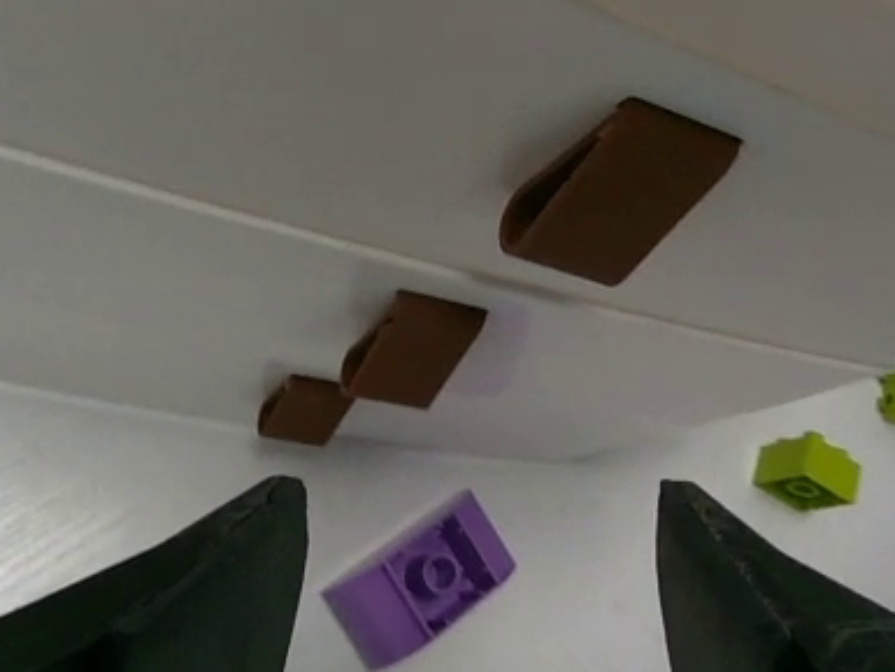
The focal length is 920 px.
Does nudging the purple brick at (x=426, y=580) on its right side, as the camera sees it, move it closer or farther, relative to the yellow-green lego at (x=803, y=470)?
farther
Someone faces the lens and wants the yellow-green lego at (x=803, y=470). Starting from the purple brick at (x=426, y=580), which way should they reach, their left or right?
left
